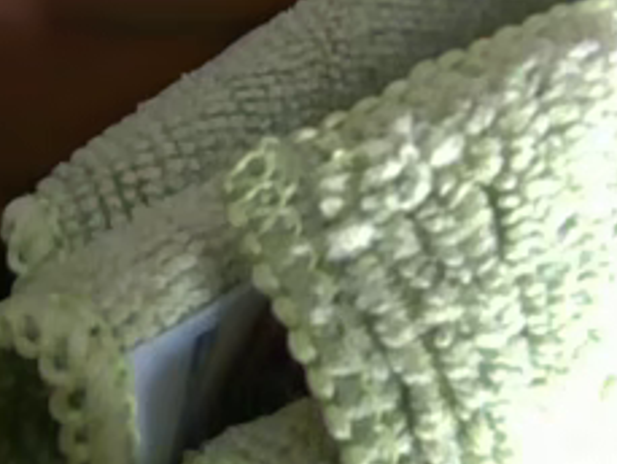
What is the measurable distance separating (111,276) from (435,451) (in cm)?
3.0

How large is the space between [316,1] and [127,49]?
2.8 cm

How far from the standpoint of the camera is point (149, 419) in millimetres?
67

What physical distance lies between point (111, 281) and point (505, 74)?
0.040 meters

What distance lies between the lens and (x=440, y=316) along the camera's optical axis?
0.245 feet

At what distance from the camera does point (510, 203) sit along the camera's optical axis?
0.260ft

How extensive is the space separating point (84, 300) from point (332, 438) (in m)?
0.024

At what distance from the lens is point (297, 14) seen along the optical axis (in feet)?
0.331

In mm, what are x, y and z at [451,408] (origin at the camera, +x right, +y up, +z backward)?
(12, -15, -76)

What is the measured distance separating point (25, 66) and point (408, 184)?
33 mm

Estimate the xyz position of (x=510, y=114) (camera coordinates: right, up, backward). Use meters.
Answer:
(0.017, 0.010, -0.081)

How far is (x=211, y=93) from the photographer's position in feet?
0.290

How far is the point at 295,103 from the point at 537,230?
27 mm

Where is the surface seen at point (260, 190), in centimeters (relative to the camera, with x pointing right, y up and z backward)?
(-0.4, 0.3, -7.1)

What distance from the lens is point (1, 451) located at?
0.071 meters

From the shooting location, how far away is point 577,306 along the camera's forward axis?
0.086 meters

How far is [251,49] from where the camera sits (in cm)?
9.4

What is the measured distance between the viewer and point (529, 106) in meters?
0.082
